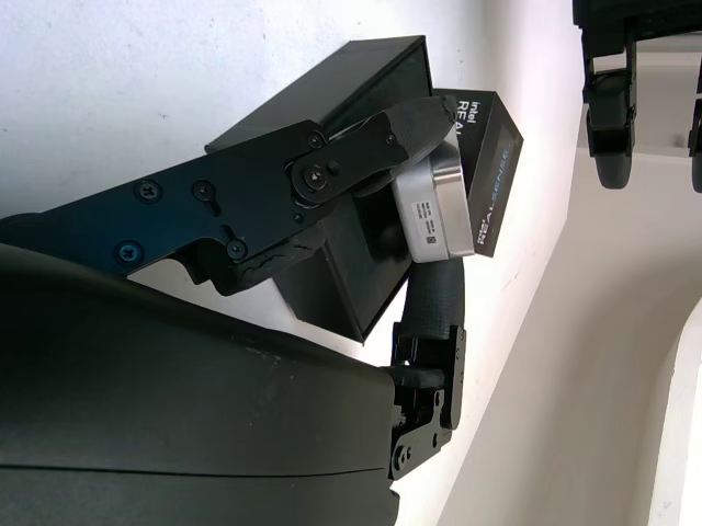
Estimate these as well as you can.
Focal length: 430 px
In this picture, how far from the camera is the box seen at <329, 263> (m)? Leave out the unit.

0.150

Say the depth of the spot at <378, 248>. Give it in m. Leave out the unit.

0.172

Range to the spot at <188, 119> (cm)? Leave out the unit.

12.8

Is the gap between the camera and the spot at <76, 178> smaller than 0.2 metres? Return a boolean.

true

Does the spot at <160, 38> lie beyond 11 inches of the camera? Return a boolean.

false

